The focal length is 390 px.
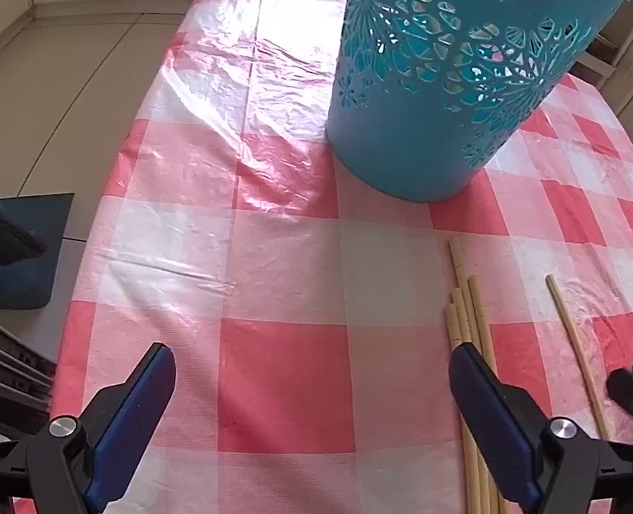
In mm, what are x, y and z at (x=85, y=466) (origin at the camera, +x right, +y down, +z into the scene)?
(-48, 44, 61)

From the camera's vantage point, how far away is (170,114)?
0.677ft

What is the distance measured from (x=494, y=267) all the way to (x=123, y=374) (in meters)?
0.19

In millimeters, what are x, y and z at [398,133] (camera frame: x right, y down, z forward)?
(39, -59, 175)

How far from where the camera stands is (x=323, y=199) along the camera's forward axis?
202 millimetres

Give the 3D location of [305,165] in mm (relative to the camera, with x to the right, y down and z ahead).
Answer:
(-6, -51, 211)

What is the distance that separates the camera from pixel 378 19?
0.14 metres

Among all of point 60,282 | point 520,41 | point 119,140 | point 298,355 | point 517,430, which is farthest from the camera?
point 119,140

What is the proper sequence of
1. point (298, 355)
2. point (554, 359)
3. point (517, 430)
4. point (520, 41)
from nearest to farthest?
point (517, 430)
point (520, 41)
point (298, 355)
point (554, 359)

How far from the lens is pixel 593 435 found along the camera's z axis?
0.523ft

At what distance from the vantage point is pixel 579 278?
0.704 feet

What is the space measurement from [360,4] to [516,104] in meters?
0.08

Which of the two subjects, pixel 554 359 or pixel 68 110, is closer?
pixel 554 359

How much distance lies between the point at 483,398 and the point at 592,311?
0.577 ft

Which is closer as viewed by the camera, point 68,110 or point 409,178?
point 409,178

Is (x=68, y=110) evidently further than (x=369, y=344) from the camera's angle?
Yes

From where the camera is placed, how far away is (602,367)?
0.18m

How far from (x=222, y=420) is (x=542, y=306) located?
0.18 meters

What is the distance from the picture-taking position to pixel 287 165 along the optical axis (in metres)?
0.21

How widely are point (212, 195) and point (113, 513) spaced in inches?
6.03

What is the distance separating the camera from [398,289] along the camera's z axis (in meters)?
0.18

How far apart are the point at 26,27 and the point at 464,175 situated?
1.48 metres

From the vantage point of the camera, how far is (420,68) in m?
0.14
